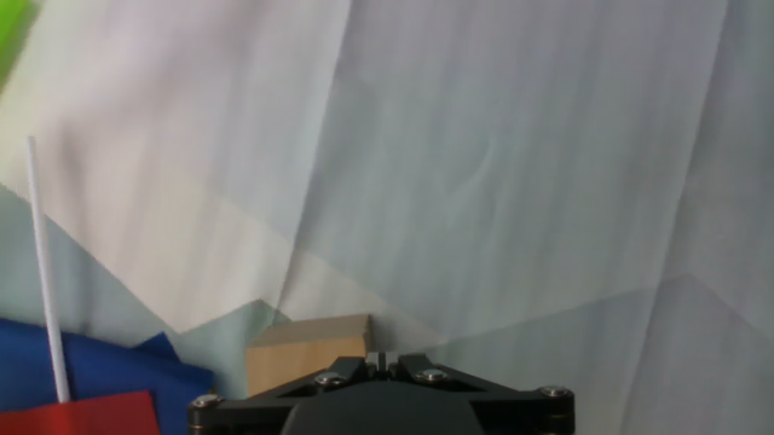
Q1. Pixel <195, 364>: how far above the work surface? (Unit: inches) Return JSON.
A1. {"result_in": 0.0}

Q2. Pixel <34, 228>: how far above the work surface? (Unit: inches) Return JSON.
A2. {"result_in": 0.7}

